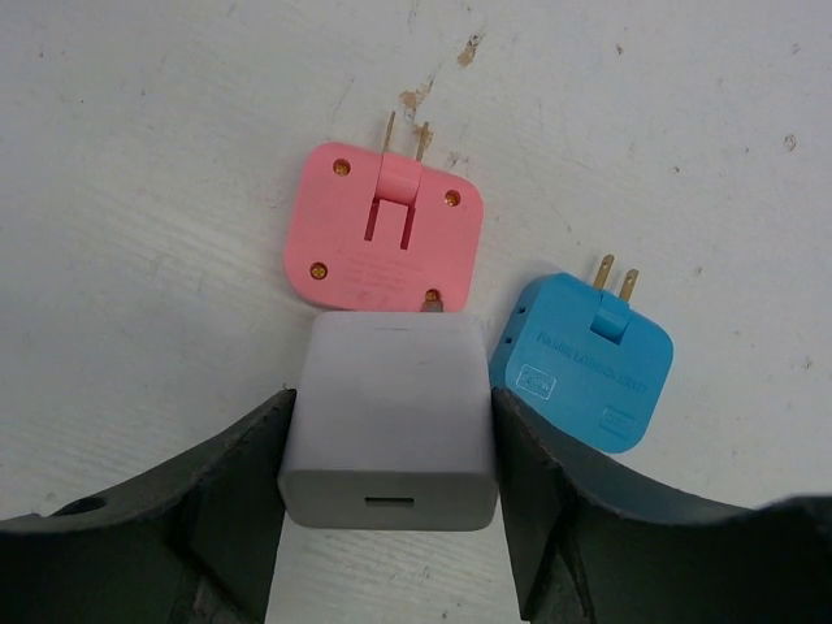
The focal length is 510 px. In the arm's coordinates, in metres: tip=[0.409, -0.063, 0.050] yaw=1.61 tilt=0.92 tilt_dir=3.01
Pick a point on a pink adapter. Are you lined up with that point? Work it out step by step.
Pink adapter: pixel (385, 226)
Spot straight below the gripper: (396, 399)
Error right in the picture: about 0.000 m
Error up in the picture: about 0.056 m
Picture right, in the arm's axes = (cos(yaw), sin(yaw)) = (cos(1.61), sin(1.61)) = (-0.039, 0.999)
Picture up, in the arm's axes = (-sin(yaw), cos(yaw)) = (-0.999, -0.039)
Move = error right * picture right + error up * picture up = 0.000 * (-0.039, 0.999) + 0.056 * (-0.999, -0.039) = (-0.056, -0.002) m
New position = tip + move = (0.409, -0.063) + (-0.056, -0.002) = (0.353, -0.065) m
Distance to move = sqrt((-0.056)^2 + (-0.002)^2) = 0.056 m
Lined up (within 0.02 m)? 0.056 >= 0.02, so no
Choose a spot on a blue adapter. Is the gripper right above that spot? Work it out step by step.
Blue adapter: pixel (576, 354)
Spot straight below the gripper: (396, 399)
Error right in the picture: about 0.072 m
Error up in the picture: about 0.013 m
Picture right, in the arm's axes = (cos(yaw), sin(yaw)) = (cos(1.61), sin(1.61)) = (-0.039, 0.999)
Picture up, in the arm's axes = (-sin(yaw), cos(yaw)) = (-0.999, -0.039)
Move = error right * picture right + error up * picture up = 0.072 * (-0.039, 0.999) + 0.013 * (-0.999, -0.039) = (-0.016, 0.071) m
New position = tip + move = (0.409, -0.063) + (-0.016, 0.071) = (0.393, 0.008) m
Distance to move = sqrt((-0.016)^2 + 0.071^2) = 0.073 m
Lined up (within 0.02 m)? 0.073 >= 0.02, so no
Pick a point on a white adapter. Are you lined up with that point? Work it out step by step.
White adapter: pixel (391, 442)
Spot straight below the gripper: (396, 399)
Error right in the picture: about -0.005 m
Error up in the picture: about -0.008 m
Picture right, in the arm's axes = (cos(yaw), sin(yaw)) = (cos(1.61), sin(1.61)) = (-0.039, 0.999)
Picture up, in the arm's axes = (-sin(yaw), cos(yaw)) = (-0.999, -0.039)
Move = error right * picture right + error up * picture up = -0.005 * (-0.039, 0.999) + (-0.008) * (-0.999, -0.039) = (0.008, -0.005) m
New position = tip + move = (0.409, -0.063) + (0.008, -0.005) = (0.417, -0.068) m
Distance to move = sqrt(0.008^2 + (-0.005)^2) = 0.009 m
Lined up (within 0.02 m)? 0.009 < 0.02, so yes
